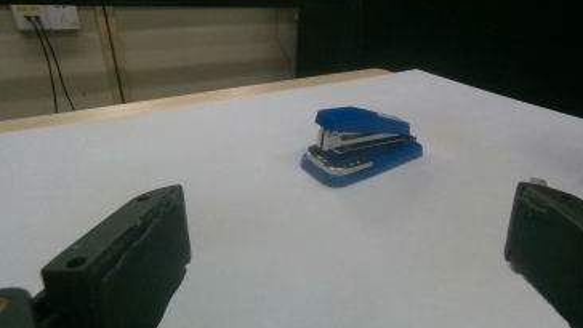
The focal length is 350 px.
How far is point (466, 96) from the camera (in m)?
0.595
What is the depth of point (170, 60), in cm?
148.4
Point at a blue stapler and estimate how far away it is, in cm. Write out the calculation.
Pixel: (365, 144)
Endpoints: (303, 159), (405, 121)
Apparent size = √((405 - 303)² + (159 - 121)²) = 109 px
Real size ≈ 11.2 cm
Distance from the camera = focal length · real size / apparent size = 350 · 11.2 / 109 = 36.0 cm
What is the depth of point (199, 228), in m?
0.255
